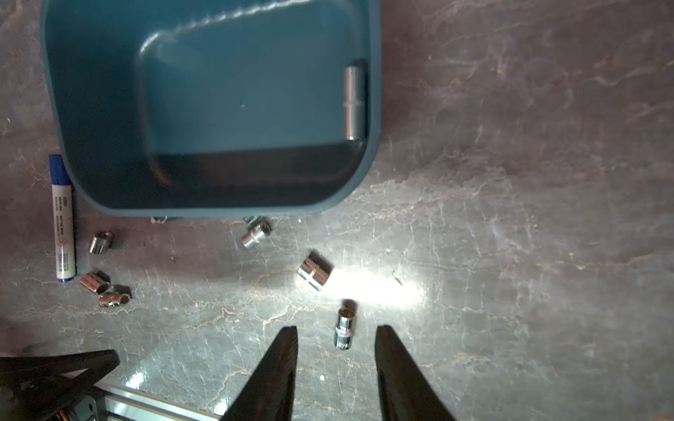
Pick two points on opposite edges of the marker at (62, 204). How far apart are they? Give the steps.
Real size ≈ 14.3 cm
Edges: (59, 155), (67, 281)
Apparent size = √((67 − 59)² + (281 − 155)²) = 126 px
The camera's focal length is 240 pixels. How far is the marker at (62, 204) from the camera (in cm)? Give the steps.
Distance from the camera = focal length × real size ÷ apparent size = 240 × 14.3 ÷ 126 = 27.2 cm
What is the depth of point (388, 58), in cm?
18.0
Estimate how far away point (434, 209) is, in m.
0.188
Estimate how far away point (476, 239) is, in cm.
18.4
